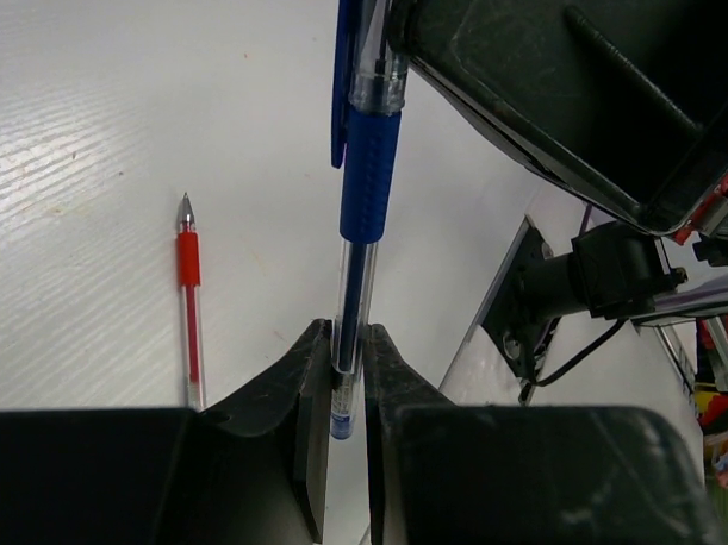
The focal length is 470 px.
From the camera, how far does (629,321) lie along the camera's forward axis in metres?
0.744

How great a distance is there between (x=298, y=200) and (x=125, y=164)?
0.368 ft

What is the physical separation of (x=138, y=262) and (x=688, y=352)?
110.2 cm

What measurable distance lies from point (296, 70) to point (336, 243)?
0.454ft

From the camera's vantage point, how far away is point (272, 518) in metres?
0.066

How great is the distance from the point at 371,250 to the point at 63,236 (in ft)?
0.576

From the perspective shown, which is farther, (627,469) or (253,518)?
(253,518)

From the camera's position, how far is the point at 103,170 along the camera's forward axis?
0.237m

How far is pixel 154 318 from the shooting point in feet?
0.771

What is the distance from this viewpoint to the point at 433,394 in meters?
0.087

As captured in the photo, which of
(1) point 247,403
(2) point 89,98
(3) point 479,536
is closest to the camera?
(3) point 479,536

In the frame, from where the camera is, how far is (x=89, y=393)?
207 millimetres

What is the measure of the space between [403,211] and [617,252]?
19.2cm

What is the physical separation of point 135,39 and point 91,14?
0.023 m

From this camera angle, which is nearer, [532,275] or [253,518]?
[253,518]

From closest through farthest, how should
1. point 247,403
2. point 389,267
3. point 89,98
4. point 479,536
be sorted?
point 479,536 < point 247,403 < point 89,98 < point 389,267

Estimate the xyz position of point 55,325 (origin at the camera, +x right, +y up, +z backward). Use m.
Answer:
(-0.137, -0.023, -0.205)

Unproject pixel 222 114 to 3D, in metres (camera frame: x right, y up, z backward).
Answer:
(-0.091, 0.101, -0.299)

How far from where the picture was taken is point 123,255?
0.765 ft

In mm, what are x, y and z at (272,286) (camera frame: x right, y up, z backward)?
(-57, -9, -290)

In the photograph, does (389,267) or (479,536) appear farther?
(389,267)

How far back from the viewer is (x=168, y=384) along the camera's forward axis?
0.759 feet

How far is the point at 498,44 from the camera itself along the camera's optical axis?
8.6 centimetres
